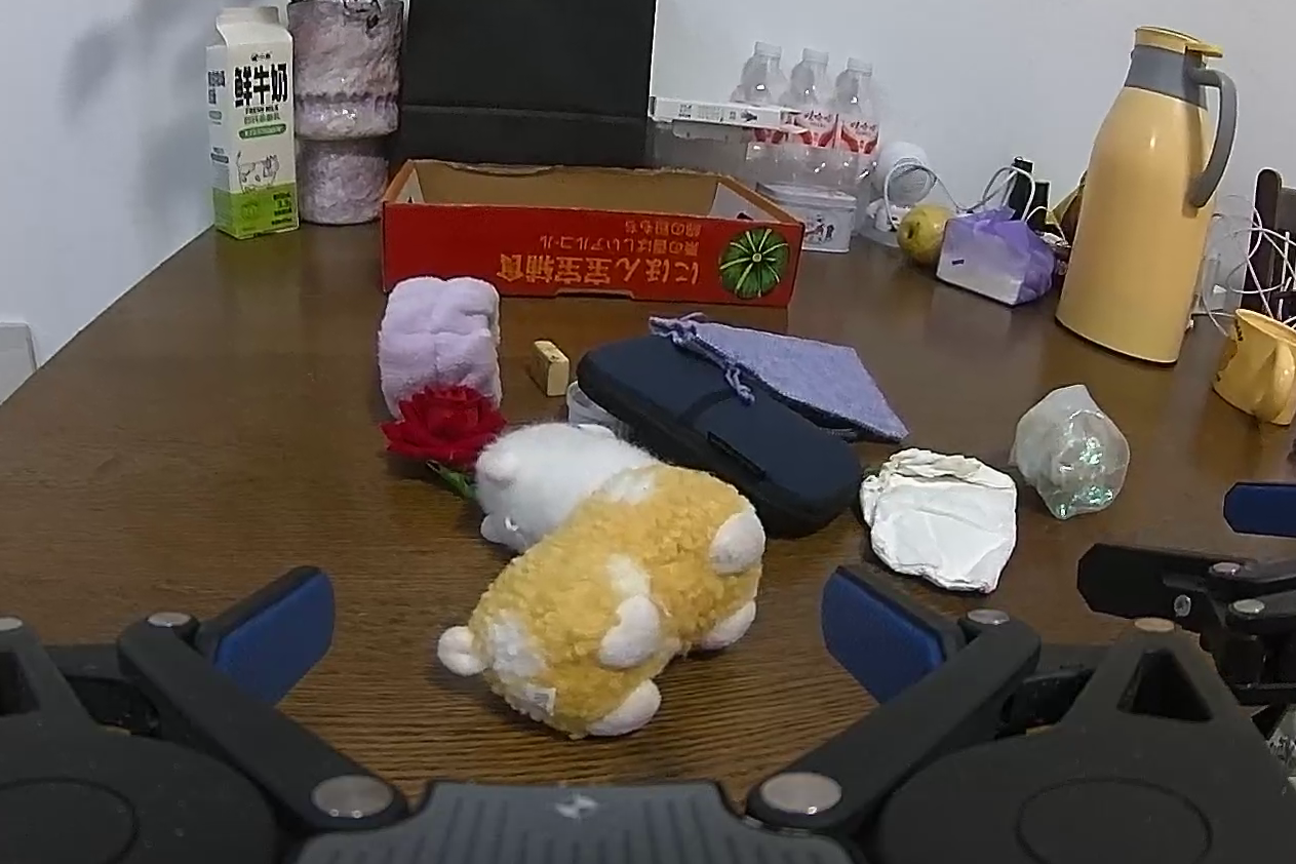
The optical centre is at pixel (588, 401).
Q: How many cm is the yellow plush toy from the camera along each axis? The axes are x forward, y left, z up; give signed x, y, z.
A: [19.9, -1.3, -6.2]
Q: With axes x forward, y left, z up, give the vector in cm that goes from the camera to the lilac fluffy roll.
A: [35.4, 6.4, 1.2]
Q: What are the camera-frame x, y, z coordinates of the red flower, in cm? The axes are x forward, y left, z up.
A: [32.8, 5.7, -1.8]
